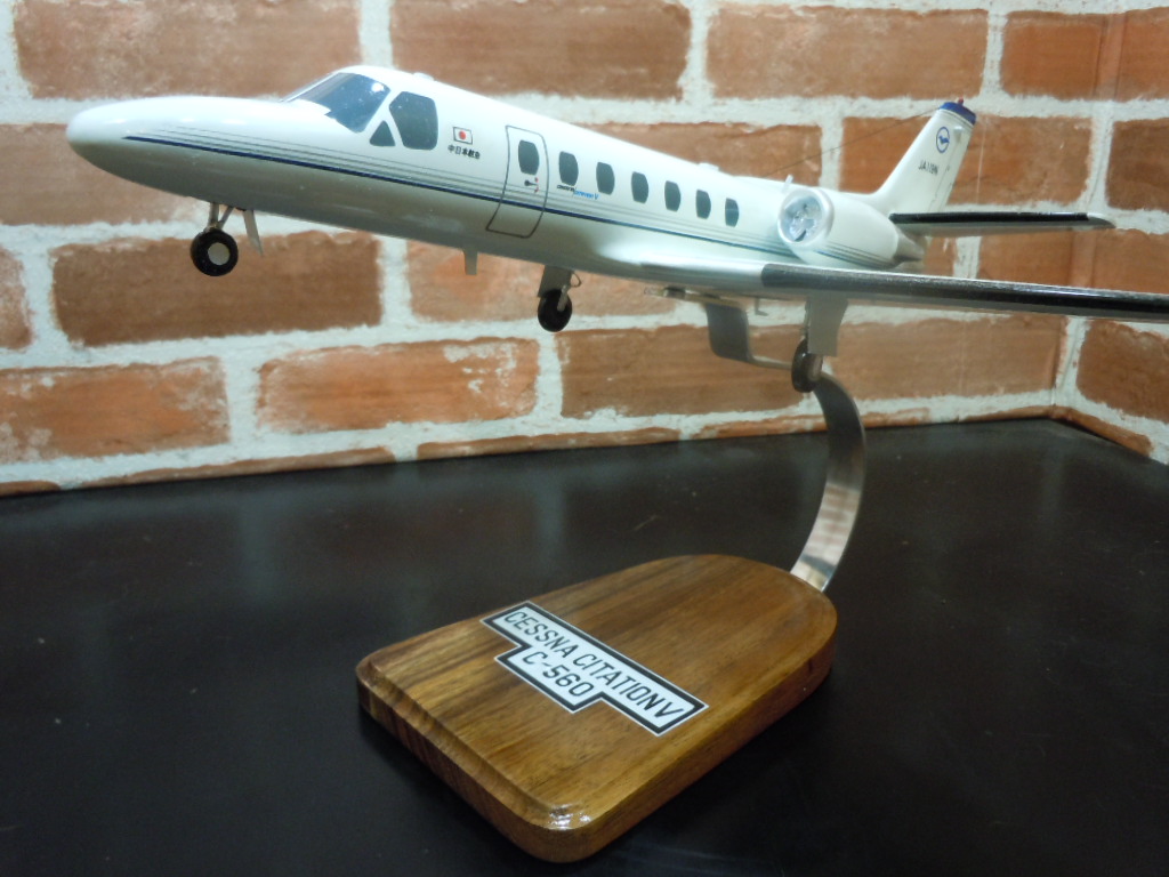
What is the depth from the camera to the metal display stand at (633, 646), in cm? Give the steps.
Opposite edges: (402, 745), (858, 408)
Physical span across the line of sight ≈ 22.7 cm
Apparent span = sqrt((858 - 402)^2 + (745 - 408)^2) = 567 px
Focal length ≈ 950 px
Distance from the camera = focal length * physical span / apparent span = 950 * 22.7 / 567 = 38.0 cm
